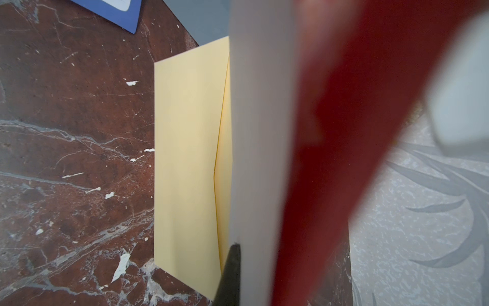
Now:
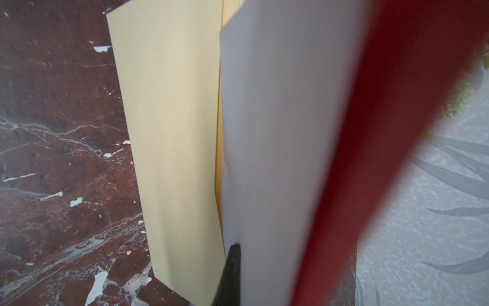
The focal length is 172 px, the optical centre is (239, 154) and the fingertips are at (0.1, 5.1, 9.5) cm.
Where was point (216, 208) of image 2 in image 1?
[214, 205]
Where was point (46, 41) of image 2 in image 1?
[96, 80]
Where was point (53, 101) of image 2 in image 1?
[98, 121]
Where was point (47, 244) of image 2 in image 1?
[88, 227]
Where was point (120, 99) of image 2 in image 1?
[144, 118]
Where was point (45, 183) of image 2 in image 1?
[90, 180]
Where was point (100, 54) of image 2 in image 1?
[130, 87]
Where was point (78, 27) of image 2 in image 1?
[117, 69]
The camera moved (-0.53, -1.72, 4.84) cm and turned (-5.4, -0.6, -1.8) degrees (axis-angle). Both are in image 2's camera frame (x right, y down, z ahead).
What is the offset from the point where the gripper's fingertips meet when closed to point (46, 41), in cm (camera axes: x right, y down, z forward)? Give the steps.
Match in image 1: (96, 80)
Lens distortion: small
With the camera's turn undone = (96, 80) rotated by (5.4, 0.6, 1.8) degrees = (95, 56)
Parallax in x = 95 - 46 = 49 px
Pixels from centre = 95 - 239 = -144 px
Depth = (focal length * move right - pixels from centre * move ahead) / parallax = (172 * (-0.53) - (-144) * 4.84) / 49 = (-91.16 - (-696.96)) / 49 = 605.8 / 49 = 12.4 cm
Right of the camera: about -14.0 cm
Down from the camera: about -7.6 cm
Offset = (right, down, depth) - fingertips = (-14.0, -7.6, 12.4) - (0.1, 5.1, 9.5) = (-14.1, -12.7, 2.9) cm
Between the fingers? no
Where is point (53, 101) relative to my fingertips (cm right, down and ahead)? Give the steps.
Match in image 1: (98, 121)
Lens distortion: small
With the camera's turn undone = (98, 121) rotated by (5.4, 0.6, 1.8) degrees = (99, 100)
Parallax in x = 99 - 53 = 46 px
Pixels from centre = 99 - 239 = -140 px
Depth = (focal length * move right - pixels from centre * move ahead) / parallax = (172 * (-0.53) - (-140) * 4.84) / 46 = (-91.16 - (-677.6)) / 46 = 586.44 / 46 = 12.7 cm
Right of the camera: about -13.8 cm
Down from the camera: about -3.7 cm
Offset = (right, down, depth) - fingertips = (-13.8, -3.7, 12.7) - (0.1, 5.1, 9.5) = (-13.9, -8.8, 3.2) cm
Between the fingers? no
